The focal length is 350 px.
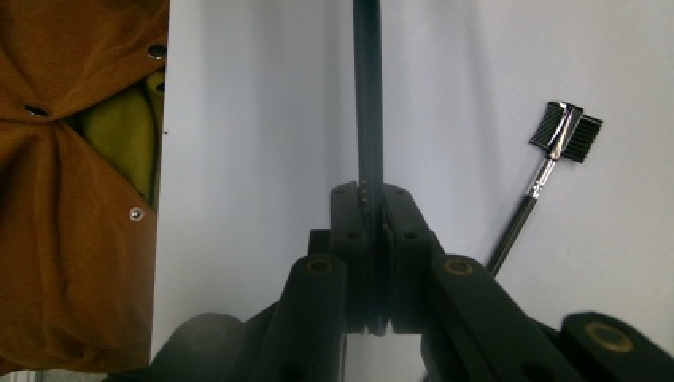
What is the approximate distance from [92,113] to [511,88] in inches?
11.21

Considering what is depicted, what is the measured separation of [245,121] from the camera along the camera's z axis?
0.193 metres

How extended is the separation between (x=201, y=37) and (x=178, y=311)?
0.157 m

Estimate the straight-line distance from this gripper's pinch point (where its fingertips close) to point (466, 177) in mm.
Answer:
86

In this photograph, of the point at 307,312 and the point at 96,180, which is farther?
the point at 96,180

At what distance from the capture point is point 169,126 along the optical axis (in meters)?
0.199

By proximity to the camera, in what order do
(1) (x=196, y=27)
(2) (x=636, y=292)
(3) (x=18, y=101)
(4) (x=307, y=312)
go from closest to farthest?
(4) (x=307, y=312)
(2) (x=636, y=292)
(1) (x=196, y=27)
(3) (x=18, y=101)

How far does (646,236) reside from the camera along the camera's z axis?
0.162 metres

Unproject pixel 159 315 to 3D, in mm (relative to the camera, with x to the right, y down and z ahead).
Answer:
(-100, 71, 194)

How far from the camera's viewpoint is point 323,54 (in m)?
0.189

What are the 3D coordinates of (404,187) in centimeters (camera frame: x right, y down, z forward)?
(3.5, -0.2, 17.9)

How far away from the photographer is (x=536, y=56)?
0.173 metres

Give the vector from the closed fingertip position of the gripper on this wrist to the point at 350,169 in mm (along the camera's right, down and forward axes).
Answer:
(-1, -17, 72)

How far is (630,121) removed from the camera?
0.543ft

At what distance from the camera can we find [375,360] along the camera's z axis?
0.578 ft

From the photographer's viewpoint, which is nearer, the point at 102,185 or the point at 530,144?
the point at 530,144

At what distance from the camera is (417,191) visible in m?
0.178

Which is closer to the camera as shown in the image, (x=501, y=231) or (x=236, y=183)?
(x=501, y=231)

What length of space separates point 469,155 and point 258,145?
0.112 m

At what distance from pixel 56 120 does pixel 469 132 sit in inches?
10.86

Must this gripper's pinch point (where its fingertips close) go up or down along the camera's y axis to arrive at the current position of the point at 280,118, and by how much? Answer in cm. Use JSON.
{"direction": "up", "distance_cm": 4.6}

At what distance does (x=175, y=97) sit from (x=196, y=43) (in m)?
0.034

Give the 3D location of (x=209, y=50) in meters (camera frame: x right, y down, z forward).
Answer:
(-0.074, -0.081, 0.199)

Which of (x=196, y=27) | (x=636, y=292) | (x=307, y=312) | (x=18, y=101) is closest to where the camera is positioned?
(x=307, y=312)

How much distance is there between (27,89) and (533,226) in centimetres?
32.9

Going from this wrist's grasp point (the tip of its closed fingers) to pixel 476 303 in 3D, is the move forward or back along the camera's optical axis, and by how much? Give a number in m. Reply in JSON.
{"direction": "back", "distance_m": 0.053}

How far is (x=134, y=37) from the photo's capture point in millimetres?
274
